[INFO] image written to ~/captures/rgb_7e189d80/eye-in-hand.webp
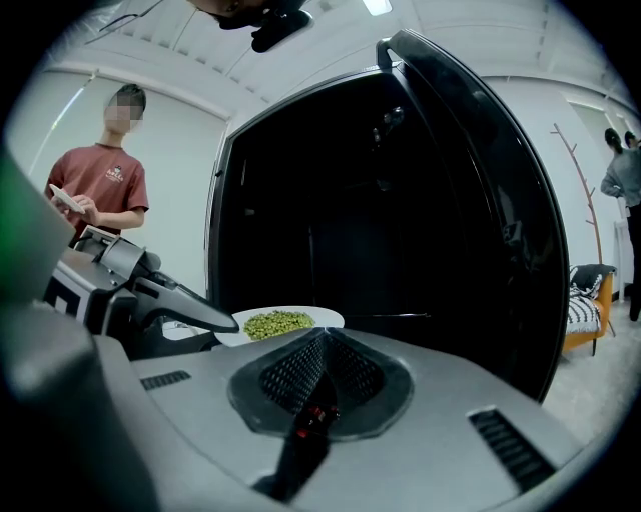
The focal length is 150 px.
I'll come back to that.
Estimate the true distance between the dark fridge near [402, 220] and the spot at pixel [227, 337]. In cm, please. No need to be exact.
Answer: 41
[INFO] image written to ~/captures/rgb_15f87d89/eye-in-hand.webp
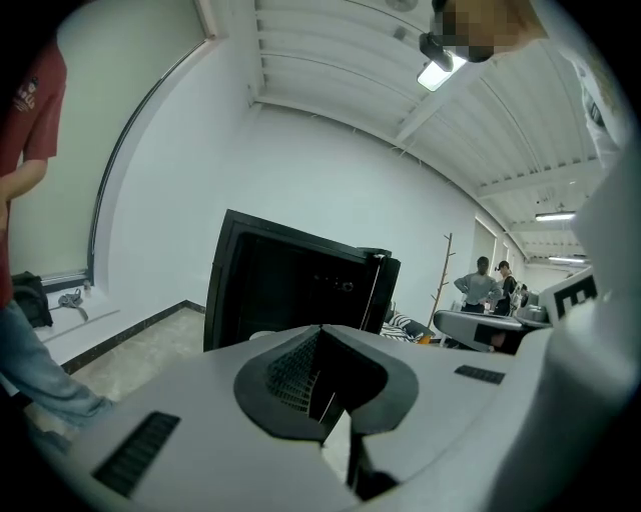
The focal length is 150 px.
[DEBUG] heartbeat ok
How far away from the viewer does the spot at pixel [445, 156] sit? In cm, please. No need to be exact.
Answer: 159
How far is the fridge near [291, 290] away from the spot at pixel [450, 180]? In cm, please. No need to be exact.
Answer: 291
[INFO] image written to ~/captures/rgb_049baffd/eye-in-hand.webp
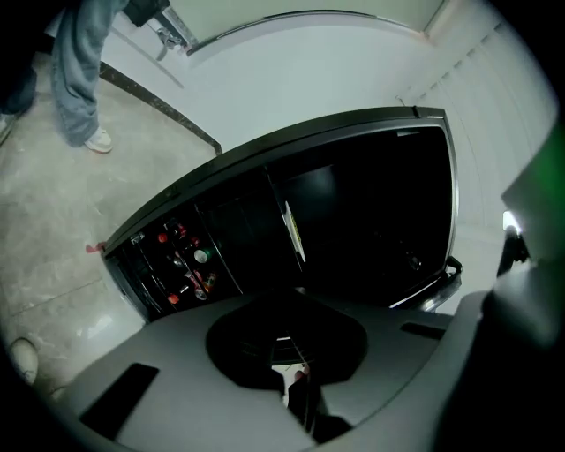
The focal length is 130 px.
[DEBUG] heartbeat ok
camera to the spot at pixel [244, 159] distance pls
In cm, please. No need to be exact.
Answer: 15
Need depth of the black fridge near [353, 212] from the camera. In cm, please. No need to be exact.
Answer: 45
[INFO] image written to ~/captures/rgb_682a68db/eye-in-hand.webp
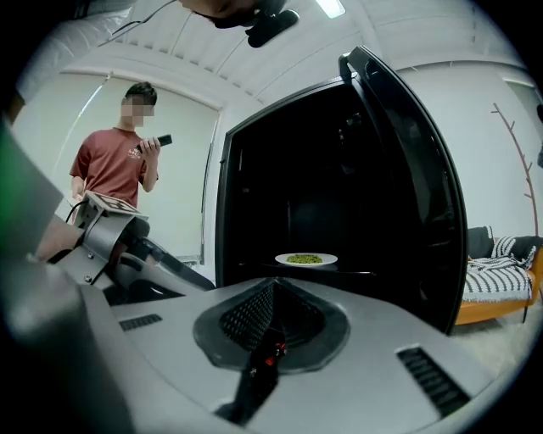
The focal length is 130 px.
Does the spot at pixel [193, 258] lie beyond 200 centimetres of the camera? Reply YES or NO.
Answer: NO
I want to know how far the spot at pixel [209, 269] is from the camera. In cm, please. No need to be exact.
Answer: 116
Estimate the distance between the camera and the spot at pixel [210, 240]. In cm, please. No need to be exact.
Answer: 115
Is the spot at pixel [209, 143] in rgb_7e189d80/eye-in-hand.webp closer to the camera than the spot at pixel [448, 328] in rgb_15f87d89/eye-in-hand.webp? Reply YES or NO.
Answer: NO
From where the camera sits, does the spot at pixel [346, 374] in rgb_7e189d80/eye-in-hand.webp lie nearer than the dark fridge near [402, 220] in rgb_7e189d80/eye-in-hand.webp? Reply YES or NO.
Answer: YES
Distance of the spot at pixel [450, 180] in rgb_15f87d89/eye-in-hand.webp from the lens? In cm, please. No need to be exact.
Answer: 187
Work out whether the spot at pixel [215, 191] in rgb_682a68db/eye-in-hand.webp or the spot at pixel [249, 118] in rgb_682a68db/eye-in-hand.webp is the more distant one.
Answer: spot at pixel [215, 191] in rgb_682a68db/eye-in-hand.webp
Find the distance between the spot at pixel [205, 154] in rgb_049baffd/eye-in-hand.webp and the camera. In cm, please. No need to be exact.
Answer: 118
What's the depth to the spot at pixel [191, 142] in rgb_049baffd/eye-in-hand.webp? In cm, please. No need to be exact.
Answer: 98
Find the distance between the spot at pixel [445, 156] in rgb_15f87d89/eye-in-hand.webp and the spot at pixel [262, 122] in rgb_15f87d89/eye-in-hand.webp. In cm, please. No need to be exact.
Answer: 254
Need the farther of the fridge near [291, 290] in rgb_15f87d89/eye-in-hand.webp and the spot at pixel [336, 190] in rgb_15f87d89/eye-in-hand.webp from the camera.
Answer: spot at pixel [336, 190] in rgb_15f87d89/eye-in-hand.webp
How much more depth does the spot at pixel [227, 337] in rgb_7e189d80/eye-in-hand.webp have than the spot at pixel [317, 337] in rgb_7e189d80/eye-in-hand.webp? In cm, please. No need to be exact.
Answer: 2
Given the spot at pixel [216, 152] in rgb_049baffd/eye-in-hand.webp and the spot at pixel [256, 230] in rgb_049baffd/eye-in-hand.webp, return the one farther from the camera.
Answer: spot at pixel [216, 152] in rgb_049baffd/eye-in-hand.webp
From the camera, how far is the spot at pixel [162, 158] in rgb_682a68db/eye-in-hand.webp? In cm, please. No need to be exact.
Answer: 104
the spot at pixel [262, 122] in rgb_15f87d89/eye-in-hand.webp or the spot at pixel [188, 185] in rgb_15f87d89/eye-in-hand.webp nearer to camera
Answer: spot at pixel [188, 185] in rgb_15f87d89/eye-in-hand.webp
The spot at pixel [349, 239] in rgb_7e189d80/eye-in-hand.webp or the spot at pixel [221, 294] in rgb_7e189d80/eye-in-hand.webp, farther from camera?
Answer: spot at pixel [349, 239] in rgb_7e189d80/eye-in-hand.webp
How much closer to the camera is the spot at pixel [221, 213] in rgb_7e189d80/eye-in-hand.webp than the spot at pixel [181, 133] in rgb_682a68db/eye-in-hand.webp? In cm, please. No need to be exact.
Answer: 95
